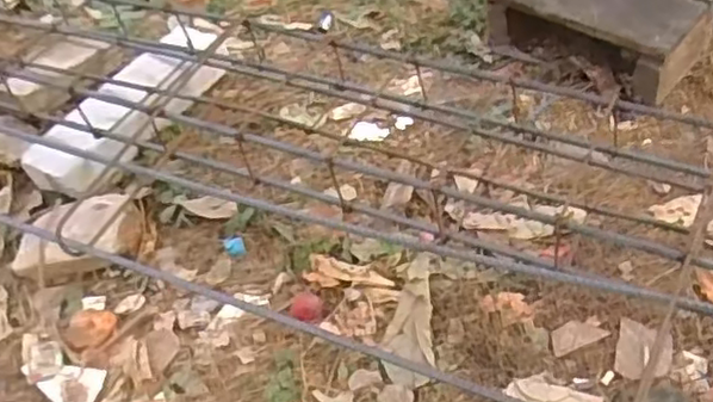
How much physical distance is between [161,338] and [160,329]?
0.055ft

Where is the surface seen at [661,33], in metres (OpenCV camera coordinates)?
(0.474, -0.258, 1.146)

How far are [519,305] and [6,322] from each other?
2.352ft

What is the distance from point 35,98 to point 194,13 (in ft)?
1.244

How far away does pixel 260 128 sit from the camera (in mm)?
1349

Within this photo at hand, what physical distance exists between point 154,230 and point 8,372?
28.2cm

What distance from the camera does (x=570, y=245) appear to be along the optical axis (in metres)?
1.028

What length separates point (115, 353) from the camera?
1.046 metres

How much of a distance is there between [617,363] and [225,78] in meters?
0.803

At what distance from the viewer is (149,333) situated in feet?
3.486

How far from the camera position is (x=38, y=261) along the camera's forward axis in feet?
3.765

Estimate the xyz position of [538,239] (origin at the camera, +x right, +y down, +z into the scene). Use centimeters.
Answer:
(26.5, 5.6, 106.3)

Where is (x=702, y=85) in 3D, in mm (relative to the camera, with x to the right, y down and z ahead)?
(567, -190, 1188)

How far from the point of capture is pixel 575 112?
120.8cm

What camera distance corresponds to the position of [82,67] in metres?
1.428

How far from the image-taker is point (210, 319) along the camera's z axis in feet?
3.507

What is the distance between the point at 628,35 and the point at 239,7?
32.35 inches

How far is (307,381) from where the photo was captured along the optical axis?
37.59 inches
